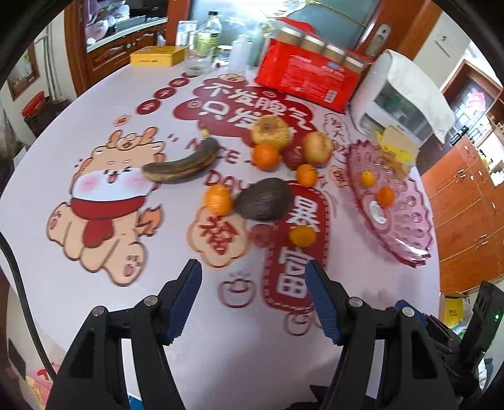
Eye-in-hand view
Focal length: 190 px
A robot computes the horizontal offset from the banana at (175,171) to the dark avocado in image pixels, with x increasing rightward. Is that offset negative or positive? positive
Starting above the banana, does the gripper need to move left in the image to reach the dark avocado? no
